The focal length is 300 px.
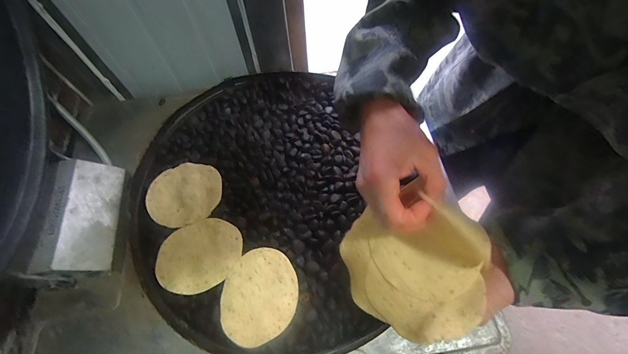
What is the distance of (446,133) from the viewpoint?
2.063 ft

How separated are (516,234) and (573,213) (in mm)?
64

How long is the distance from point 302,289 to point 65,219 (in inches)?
16.29

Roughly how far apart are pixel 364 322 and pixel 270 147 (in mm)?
358

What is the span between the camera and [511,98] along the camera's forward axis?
0.458m

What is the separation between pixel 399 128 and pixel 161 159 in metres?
0.474

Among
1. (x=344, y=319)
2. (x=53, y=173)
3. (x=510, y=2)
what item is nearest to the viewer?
(x=510, y=2)

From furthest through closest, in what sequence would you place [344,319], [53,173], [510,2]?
[53,173]
[344,319]
[510,2]

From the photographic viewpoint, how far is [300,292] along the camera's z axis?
48.1cm

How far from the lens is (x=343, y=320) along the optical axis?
1.502 ft

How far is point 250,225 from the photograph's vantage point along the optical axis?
53.6 cm

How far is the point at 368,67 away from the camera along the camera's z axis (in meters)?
0.333

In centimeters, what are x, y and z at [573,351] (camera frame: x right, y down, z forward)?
(87.7, 59.1, 102.7)

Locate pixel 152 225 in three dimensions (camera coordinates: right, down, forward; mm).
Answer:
(-287, 87, 539)

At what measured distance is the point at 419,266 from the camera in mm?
360

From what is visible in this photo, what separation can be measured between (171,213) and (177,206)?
17 mm

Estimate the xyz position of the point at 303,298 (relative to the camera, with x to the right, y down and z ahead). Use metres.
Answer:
(-0.017, 0.191, 0.477)

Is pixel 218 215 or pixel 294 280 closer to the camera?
pixel 294 280

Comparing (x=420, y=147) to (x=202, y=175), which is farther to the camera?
(x=202, y=175)

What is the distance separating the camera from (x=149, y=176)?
56.7 centimetres

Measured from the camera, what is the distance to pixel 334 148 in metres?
0.603

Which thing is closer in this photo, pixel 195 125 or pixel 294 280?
pixel 294 280

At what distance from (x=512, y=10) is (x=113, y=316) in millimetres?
709
